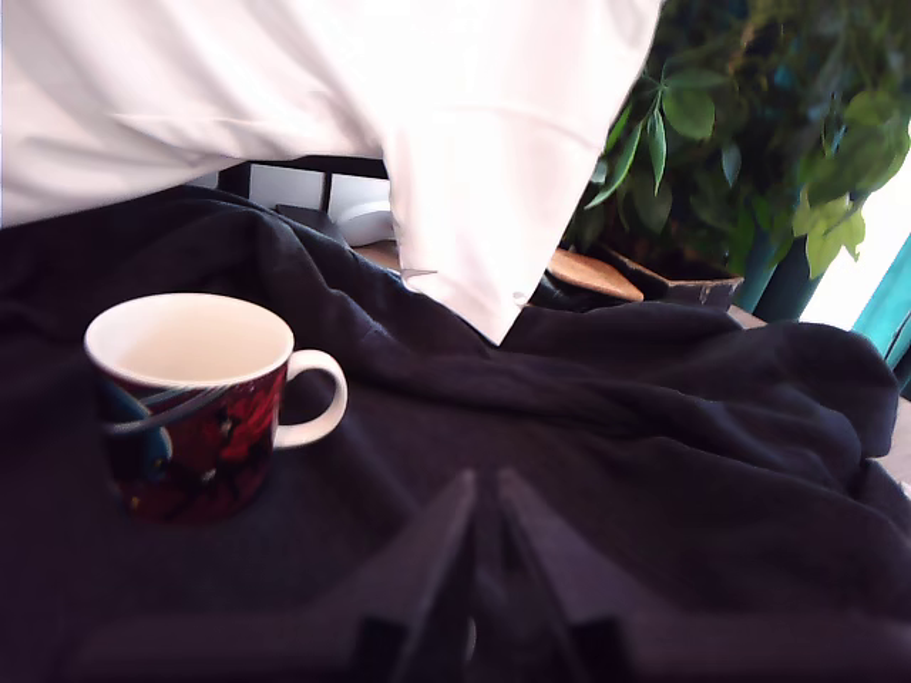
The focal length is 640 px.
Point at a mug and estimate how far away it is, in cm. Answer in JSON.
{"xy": [194, 366], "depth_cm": 31.8}
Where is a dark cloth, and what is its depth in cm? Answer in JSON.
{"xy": [706, 447], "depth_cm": 39.3}
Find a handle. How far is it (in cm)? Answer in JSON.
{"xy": [289, 434], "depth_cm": 31.6}
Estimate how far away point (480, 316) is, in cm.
50.5
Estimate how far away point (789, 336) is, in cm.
47.9
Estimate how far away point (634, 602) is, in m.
0.079
